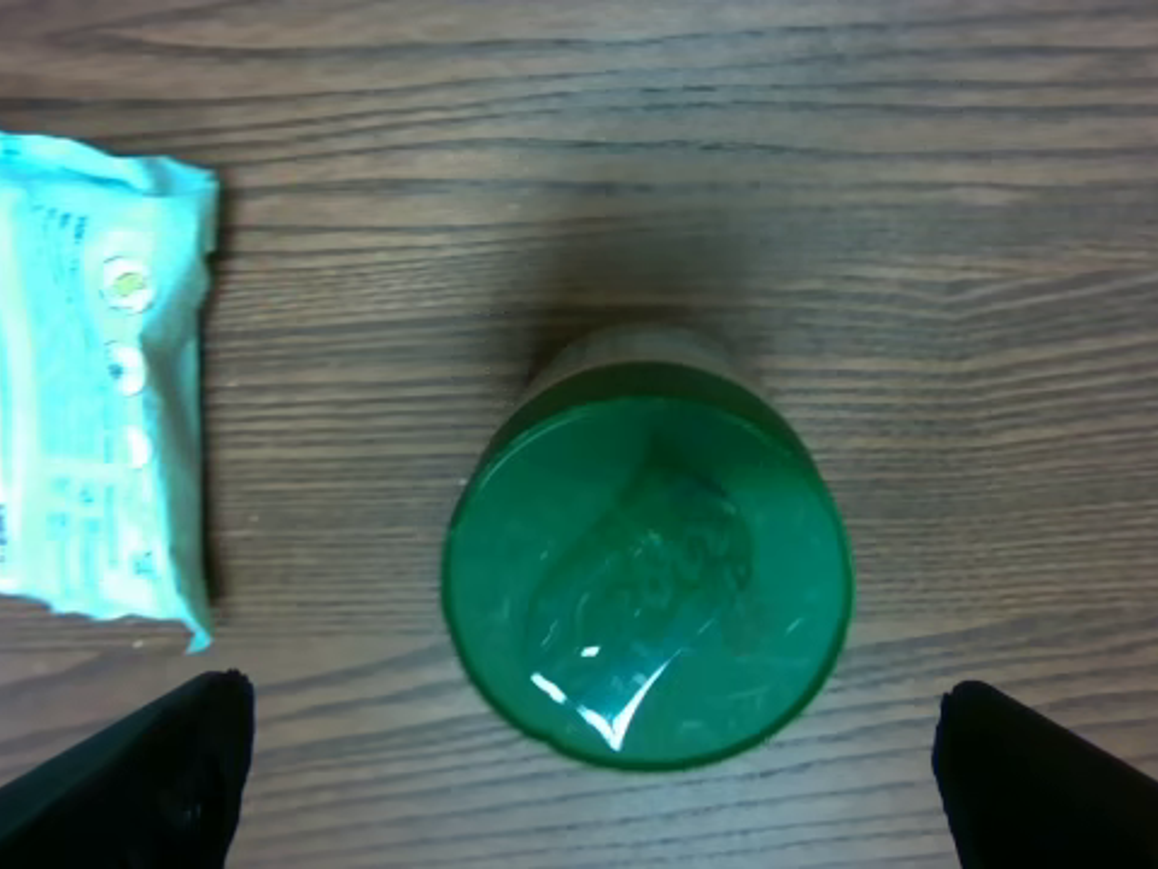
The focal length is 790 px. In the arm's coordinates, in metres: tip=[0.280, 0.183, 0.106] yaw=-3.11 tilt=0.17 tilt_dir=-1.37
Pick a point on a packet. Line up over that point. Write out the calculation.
Packet: at (44, 232)
Going straight down, the gripper lands at: (603, 613)
Gap right in the picture ~ -0.128 m
Gap up in the picture ~ 0.056 m
Picture right, in the arm's axes = (cos(yaw), sin(yaw)) = (cos(-3.11), sin(-3.11)) = (-1.000, -0.032)
Picture up, in the arm's axes = (-sin(yaw), cos(yaw)) = (0.032, -1.000)
Move = gap right * picture right + gap up * picture up = -0.128 * (-1.000, -0.032) + 0.056 * (0.032, -1.000) = (0.130, -0.052) m
New position = tip + move = (0.280, 0.183) + (0.130, -0.052) = (0.410, 0.131) m
Distance to move = sqrt(0.130**2 + (-0.052)**2) = 0.140 m
Lined up to begin with (within 0.02 m)? 0.140 >= 0.02, so no
